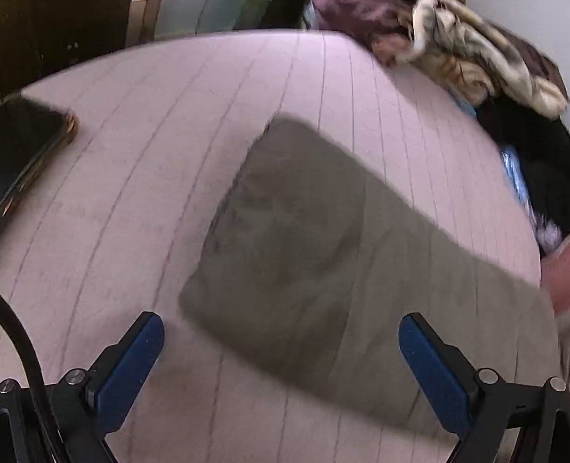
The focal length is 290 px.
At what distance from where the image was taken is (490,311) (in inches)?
7.75

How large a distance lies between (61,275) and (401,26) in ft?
1.421

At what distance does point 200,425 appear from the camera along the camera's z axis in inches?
4.07

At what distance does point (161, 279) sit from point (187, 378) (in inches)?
1.87

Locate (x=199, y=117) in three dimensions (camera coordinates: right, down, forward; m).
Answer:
(-0.056, -0.076, 0.174)

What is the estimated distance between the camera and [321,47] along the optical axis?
0.294 metres

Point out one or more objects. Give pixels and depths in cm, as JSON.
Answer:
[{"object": "jacket sleeve", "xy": [307, 257], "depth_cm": 13.0}, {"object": "bed", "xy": [153, 117], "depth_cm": 15.8}]

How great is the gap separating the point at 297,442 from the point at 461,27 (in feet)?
1.853

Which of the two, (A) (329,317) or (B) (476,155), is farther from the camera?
(B) (476,155)

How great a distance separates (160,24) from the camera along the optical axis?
0.452m

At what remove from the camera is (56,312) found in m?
0.094

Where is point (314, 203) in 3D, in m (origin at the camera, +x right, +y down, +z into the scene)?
(0.014, -0.014, 0.139)

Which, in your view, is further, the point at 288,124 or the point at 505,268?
the point at 505,268

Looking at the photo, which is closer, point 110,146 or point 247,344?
point 247,344

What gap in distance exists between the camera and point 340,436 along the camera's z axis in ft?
0.421

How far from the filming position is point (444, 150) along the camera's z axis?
1.032ft

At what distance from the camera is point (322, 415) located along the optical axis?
130 mm

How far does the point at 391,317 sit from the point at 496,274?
162mm
